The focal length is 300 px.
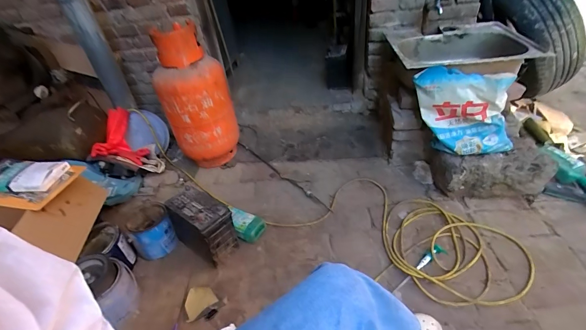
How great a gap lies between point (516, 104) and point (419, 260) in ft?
3.554

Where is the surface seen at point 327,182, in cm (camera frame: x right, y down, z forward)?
(15.2, 8.0, 135.0)

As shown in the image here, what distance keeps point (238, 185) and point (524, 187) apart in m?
1.152

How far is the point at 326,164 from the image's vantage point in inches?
58.71

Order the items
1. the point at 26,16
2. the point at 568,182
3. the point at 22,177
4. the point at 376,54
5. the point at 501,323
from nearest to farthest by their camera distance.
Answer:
the point at 501,323
the point at 22,177
the point at 568,182
the point at 376,54
the point at 26,16

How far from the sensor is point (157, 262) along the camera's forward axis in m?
1.126

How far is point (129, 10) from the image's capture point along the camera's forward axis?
5.152ft

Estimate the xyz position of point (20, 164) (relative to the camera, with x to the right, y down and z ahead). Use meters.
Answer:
(-0.927, -0.001, 1.027)

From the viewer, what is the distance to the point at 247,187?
1401 mm

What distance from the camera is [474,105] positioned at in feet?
3.415

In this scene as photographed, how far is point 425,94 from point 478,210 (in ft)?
1.613

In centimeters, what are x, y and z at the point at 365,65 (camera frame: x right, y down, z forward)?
(36.2, -49.9, 150.8)

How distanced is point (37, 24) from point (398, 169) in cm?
207.6

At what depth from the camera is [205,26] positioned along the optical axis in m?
1.702

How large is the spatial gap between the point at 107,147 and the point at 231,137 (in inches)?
22.38

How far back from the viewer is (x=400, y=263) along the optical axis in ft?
3.232

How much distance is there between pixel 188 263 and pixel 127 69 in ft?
4.086

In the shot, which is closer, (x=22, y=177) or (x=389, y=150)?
(x=22, y=177)

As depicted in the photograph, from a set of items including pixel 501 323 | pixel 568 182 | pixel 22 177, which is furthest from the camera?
pixel 568 182

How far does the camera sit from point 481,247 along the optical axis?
1016mm

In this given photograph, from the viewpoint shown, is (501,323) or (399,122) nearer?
(501,323)

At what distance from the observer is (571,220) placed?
1.063 meters

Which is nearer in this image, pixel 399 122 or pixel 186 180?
pixel 399 122
